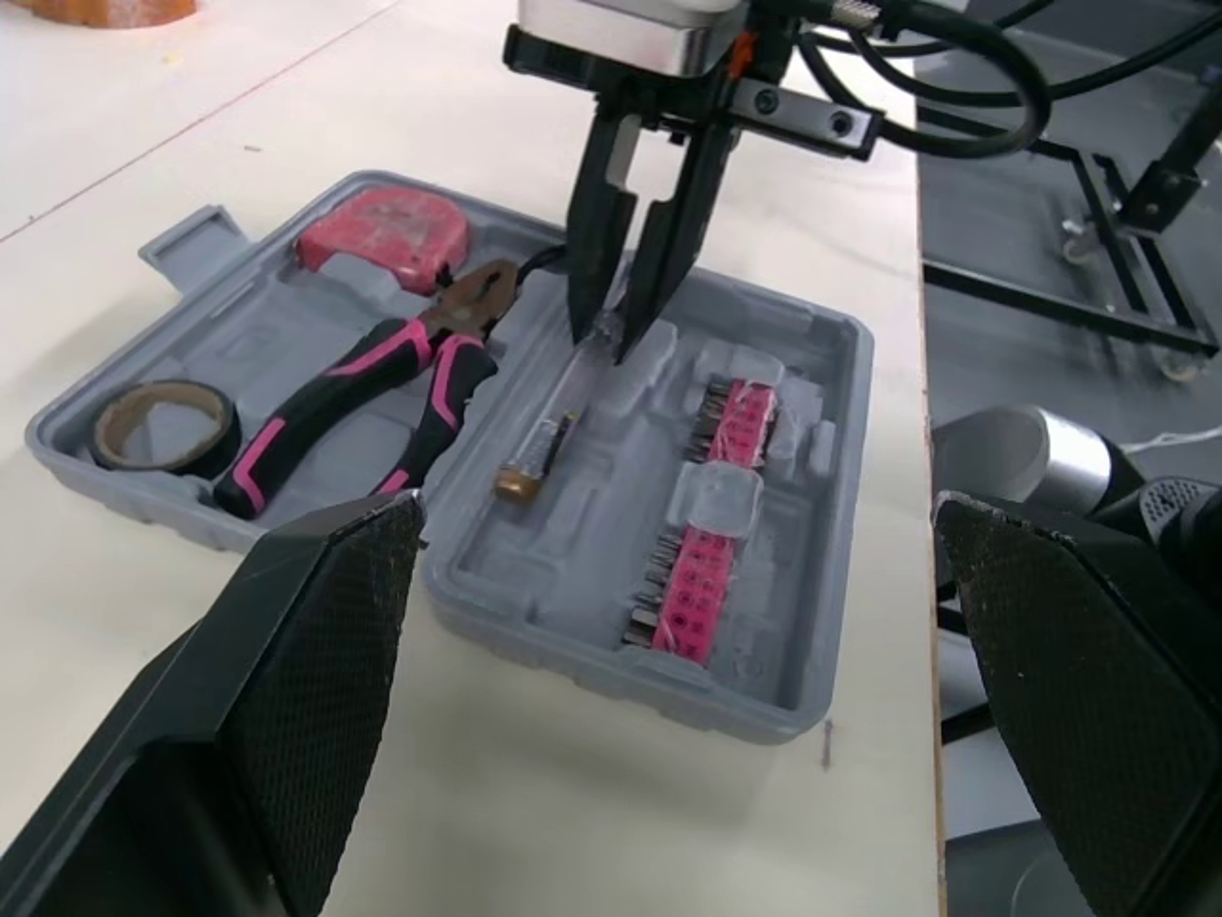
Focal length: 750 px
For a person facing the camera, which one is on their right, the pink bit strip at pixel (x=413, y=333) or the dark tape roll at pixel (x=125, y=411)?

the dark tape roll

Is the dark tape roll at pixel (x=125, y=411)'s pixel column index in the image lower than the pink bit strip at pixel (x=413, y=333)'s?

yes

